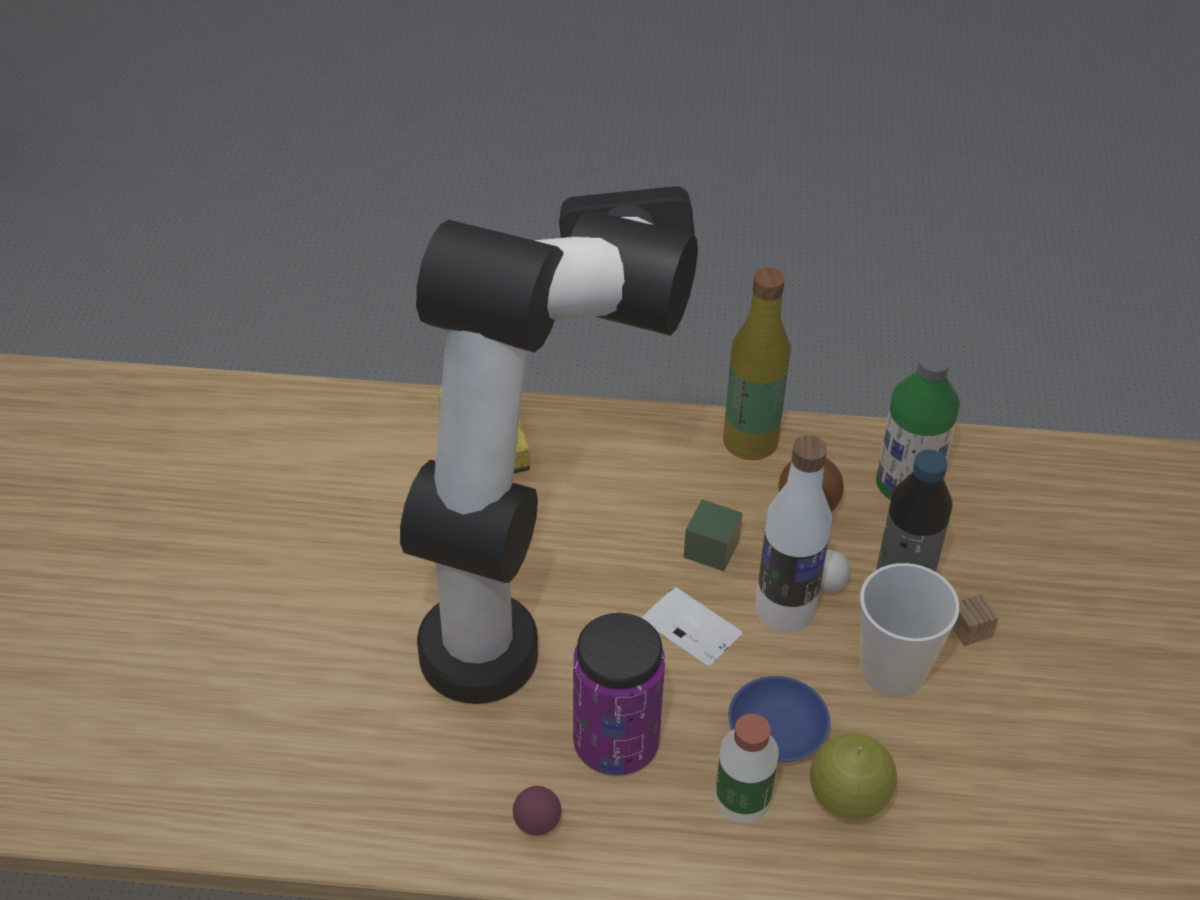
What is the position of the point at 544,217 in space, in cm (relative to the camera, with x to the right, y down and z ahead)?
(-10.1, -42.2, 303.6)

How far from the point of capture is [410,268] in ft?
9.628

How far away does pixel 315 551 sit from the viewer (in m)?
1.690

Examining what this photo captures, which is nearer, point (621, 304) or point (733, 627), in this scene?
point (621, 304)

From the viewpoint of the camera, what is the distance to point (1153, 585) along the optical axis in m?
1.675

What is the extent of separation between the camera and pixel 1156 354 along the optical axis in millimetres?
2810

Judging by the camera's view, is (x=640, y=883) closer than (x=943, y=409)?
Yes

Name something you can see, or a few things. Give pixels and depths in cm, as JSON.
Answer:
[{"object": "ball", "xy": [537, 810], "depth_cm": 144.5}, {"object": "bottle", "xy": [746, 770], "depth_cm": 142.6}]

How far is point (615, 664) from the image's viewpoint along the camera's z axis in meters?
1.418

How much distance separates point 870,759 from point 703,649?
0.735 ft

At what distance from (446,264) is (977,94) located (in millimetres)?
2254

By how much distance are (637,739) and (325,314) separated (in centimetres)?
154.3

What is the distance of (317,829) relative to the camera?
147.4 cm

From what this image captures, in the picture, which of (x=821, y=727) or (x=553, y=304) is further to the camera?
(x=821, y=727)

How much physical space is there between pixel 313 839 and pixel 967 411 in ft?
5.113

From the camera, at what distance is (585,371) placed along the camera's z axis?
276.4 centimetres

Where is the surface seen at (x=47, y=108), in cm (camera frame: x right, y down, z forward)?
(-107.0, -66.1, 324.2)

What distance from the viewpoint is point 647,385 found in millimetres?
2743
